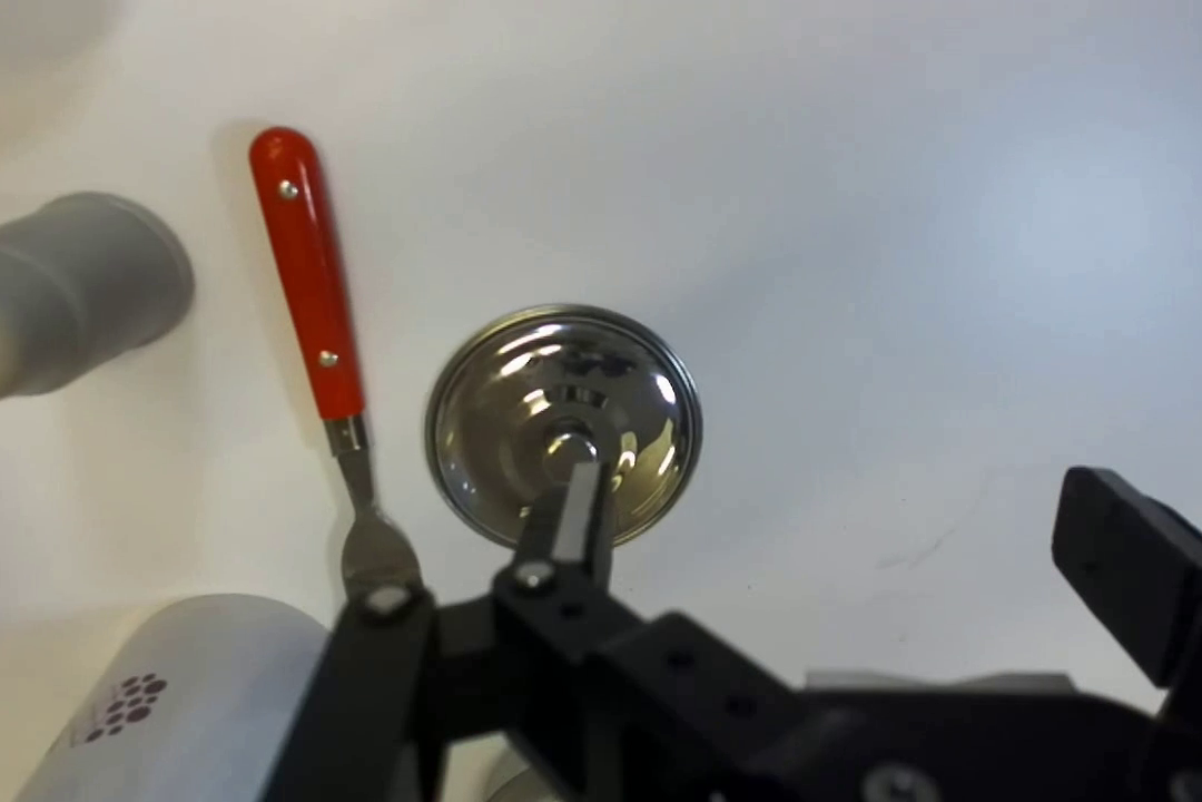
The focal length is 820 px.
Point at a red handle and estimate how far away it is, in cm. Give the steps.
Position in the image: (293, 196)
Edges: (275, 128), (350, 416)
Apparent size = √((350 - 275)² + (416 - 128)²) = 298 px
Physical size ≈ 8.6 cm
Distance from the camera = focal length · physical size / apparent size = 820 · 8.6 / 298 = 23.7 cm
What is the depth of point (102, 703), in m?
0.236
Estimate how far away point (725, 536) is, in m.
0.305
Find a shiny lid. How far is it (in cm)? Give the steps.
Position in the image: (565, 391)
Edges: (425, 427), (700, 422)
Apparent size = √((700 - 425)² + (427 - 422)²) = 275 px
Physical size ≈ 9.1 cm
Distance from the camera = focal length · physical size / apparent size = 820 · 9.1 / 275 = 27.1 cm
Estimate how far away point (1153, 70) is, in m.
0.267
